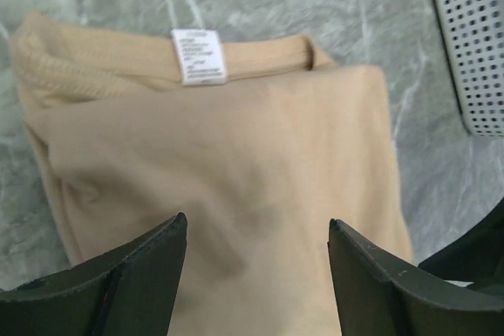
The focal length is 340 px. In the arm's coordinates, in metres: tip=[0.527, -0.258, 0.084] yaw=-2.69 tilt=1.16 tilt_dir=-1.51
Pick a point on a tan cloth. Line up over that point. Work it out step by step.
Tan cloth: at (269, 154)
Spot straight below the gripper: (211, 225)
Offset right in the picture: about 0.032 m
Offset up in the picture: about 0.041 m
Picture right, in the arm's axes = (cos(yaw), sin(yaw)) = (cos(-2.69), sin(-2.69)) = (-0.900, -0.436)
Picture up, in the arm's axes = (-sin(yaw), cos(yaw)) = (0.436, -0.900)
Move = offset right * picture right + offset up * picture up = 0.032 * (-0.900, -0.436) + 0.041 * (0.436, -0.900) = (-0.011, -0.051) m
Target = tip + move = (0.527, -0.258) + (-0.011, -0.051) = (0.516, -0.309) m
Length of the move = sqrt((-0.011)^2 + (-0.051)^2) = 0.052 m
Lined up before the move (within 0.02 m)? 0.052 >= 0.02, so no
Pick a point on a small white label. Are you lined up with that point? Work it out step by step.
Small white label: at (198, 46)
Spot straight below the gripper: (211, 225)
Offset right in the picture: about -0.005 m
Offset up in the picture: about 0.102 m
Picture right, in the arm's axes = (cos(yaw), sin(yaw)) = (cos(-2.69), sin(-2.69)) = (-0.900, -0.436)
Picture up, in the arm's axes = (-sin(yaw), cos(yaw)) = (0.436, -0.900)
Move = offset right * picture right + offset up * picture up = -0.005 * (-0.900, -0.436) + 0.102 * (0.436, -0.900) = (0.049, -0.090) m
Target = tip + move = (0.527, -0.258) + (0.049, -0.090) = (0.576, -0.348) m
Length of the move = sqrt(0.049^2 + (-0.090)^2) = 0.102 m
Lined up (within 0.02 m)? 0.102 >= 0.02, so no
